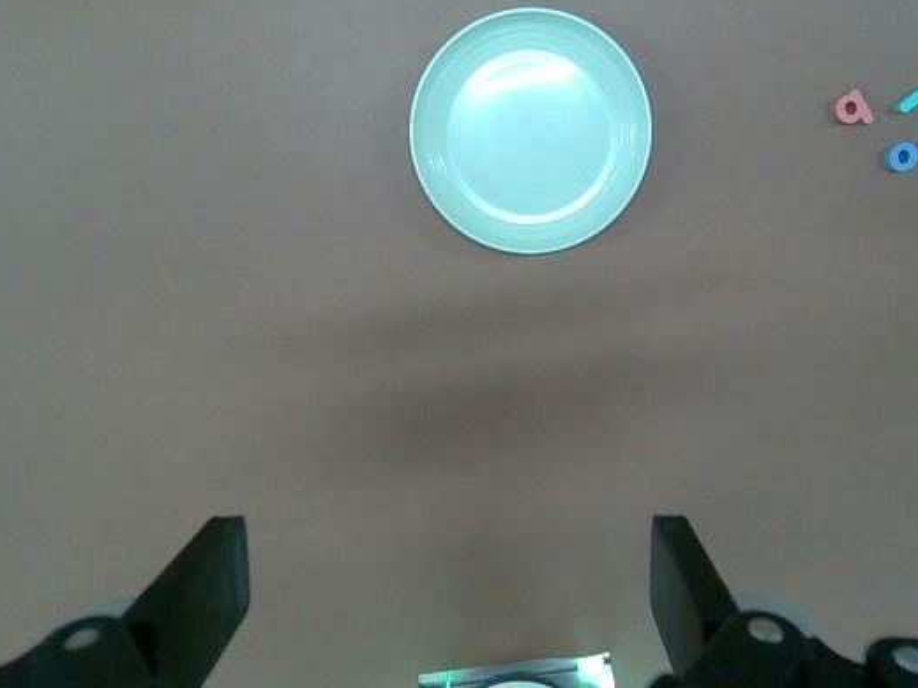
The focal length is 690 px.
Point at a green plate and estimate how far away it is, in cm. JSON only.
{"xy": [530, 113], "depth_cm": 57.7}
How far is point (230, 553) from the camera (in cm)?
14.1
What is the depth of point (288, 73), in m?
0.571
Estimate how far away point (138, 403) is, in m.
0.626
